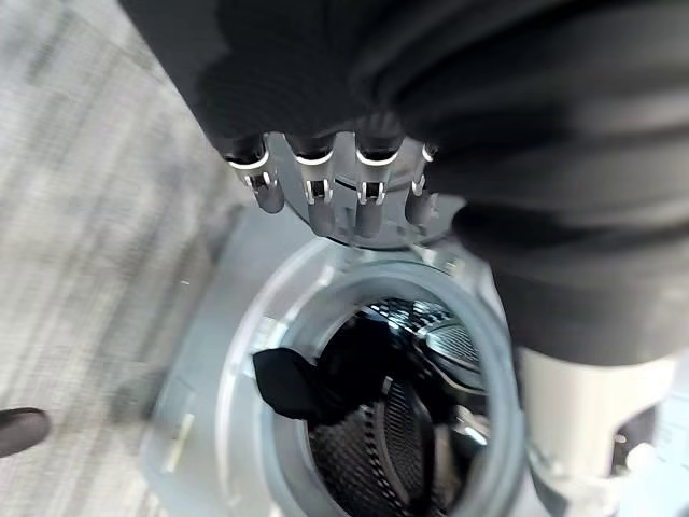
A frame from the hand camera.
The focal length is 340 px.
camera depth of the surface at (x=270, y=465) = 0.421 meters
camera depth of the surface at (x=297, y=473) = 0.412 meters
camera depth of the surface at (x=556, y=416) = 0.079 meters
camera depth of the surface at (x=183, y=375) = 0.560 meters
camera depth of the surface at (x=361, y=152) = 0.126 meters
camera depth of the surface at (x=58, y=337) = 0.489 meters
